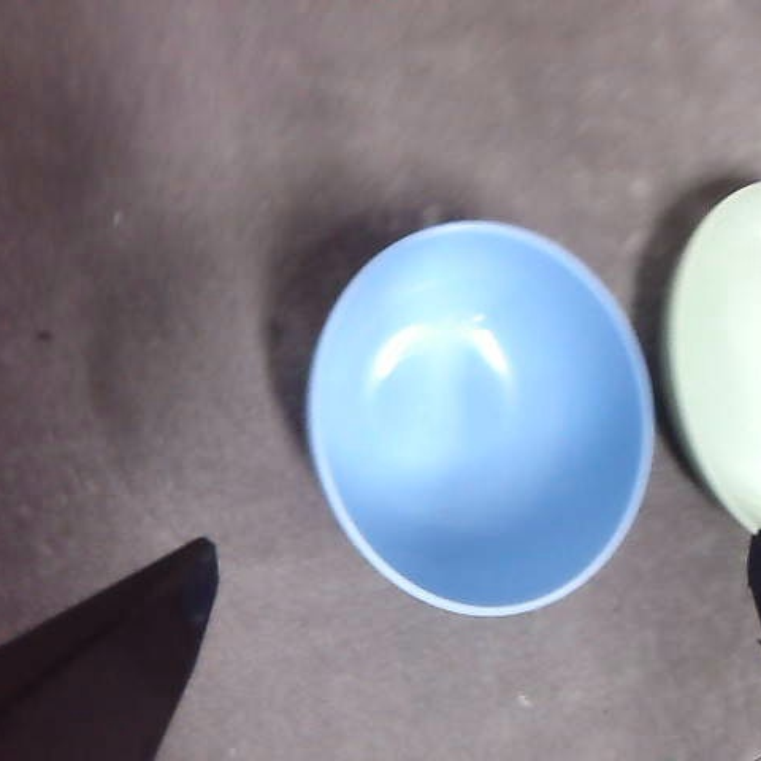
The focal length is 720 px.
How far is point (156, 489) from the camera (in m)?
0.244
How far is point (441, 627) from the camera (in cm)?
29.2
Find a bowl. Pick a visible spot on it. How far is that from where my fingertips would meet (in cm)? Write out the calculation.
Where the fingertips would meet: pixel (491, 554), depth ≈ 12.3 cm
Bowl: pixel (479, 411), depth ≈ 30.2 cm
Forward = object depth - fingertip depth = 30.2 - 12.3 = 17.9 cm
Right of the fingertips ≈ -0.4 cm
Down from the fingertips ≈ -1.7 cm
Straight-line distance = sqrt(forward^2 + right^2 + down^2) = sqrt(17.9^2 + (-0.4)^2 + (-1.7)^2) = 18.0 cm
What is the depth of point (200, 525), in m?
0.250
